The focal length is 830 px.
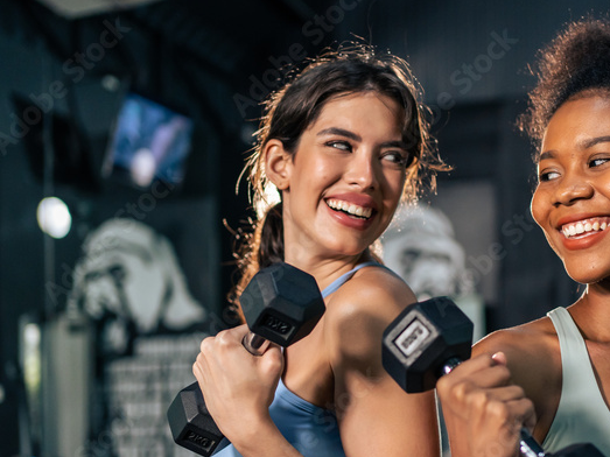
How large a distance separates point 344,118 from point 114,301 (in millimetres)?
3996

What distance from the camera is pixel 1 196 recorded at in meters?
3.65

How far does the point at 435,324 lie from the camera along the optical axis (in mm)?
933

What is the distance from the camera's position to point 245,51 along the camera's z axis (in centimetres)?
634

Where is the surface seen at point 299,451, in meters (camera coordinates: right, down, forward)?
(-0.01, 0.30, 1.08)

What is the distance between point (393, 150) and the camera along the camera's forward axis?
50.2 inches

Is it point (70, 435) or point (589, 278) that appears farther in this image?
point (70, 435)

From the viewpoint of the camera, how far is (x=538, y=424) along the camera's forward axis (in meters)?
1.04

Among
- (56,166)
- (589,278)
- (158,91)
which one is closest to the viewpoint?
(589,278)

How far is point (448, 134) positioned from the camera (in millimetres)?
5893

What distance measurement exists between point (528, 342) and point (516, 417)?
25 centimetres

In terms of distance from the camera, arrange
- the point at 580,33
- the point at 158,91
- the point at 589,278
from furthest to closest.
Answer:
the point at 158,91, the point at 580,33, the point at 589,278

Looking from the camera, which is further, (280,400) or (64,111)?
(64,111)

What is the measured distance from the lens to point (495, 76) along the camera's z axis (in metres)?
5.77

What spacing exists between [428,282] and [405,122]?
4.38 meters

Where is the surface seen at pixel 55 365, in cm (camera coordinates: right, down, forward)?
(-123, 68, 417)

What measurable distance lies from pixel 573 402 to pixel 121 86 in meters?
4.01

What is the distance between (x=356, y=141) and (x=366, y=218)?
118 millimetres

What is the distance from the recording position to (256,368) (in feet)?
3.39

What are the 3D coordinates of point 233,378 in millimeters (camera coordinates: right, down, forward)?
(-88, 187, 1027)

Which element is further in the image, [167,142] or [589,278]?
[167,142]

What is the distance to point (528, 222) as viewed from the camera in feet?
18.3

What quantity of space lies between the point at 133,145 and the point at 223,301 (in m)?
1.55
